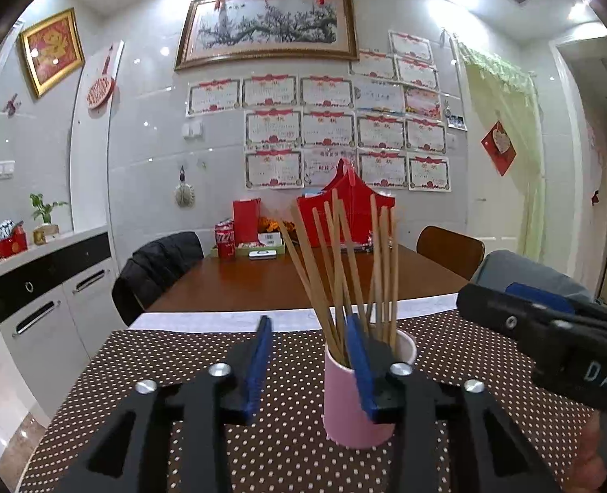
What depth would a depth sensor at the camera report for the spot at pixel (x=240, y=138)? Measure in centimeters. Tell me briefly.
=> Estimated at 110.8 cm.
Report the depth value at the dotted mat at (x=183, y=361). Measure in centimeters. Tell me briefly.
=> 32.1 cm, roughly.
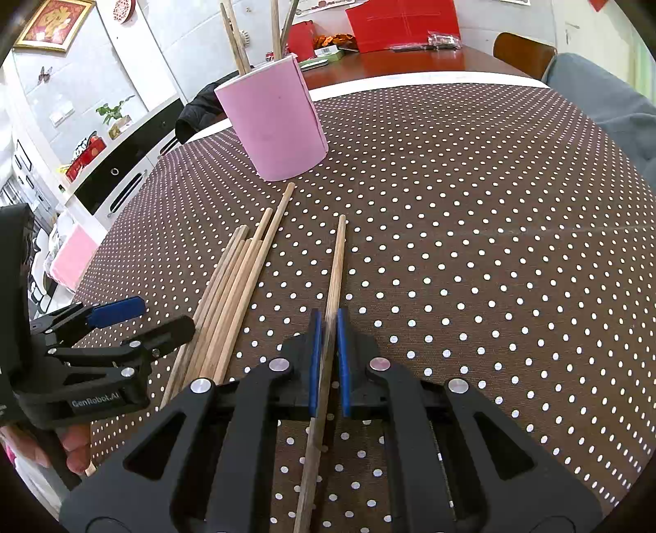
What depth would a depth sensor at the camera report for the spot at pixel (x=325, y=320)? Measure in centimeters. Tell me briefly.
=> Estimated at 13.2 cm.
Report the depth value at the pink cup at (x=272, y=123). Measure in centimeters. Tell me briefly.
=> 19.4 cm, roughly.
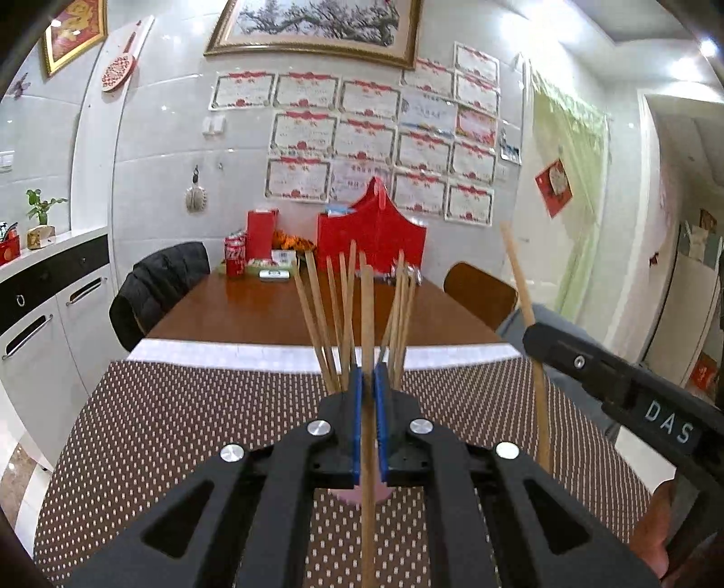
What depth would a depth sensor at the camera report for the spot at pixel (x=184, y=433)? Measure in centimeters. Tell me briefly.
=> Estimated at 27.1 cm.
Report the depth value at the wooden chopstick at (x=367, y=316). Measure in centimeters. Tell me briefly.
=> 15.4 cm, roughly.
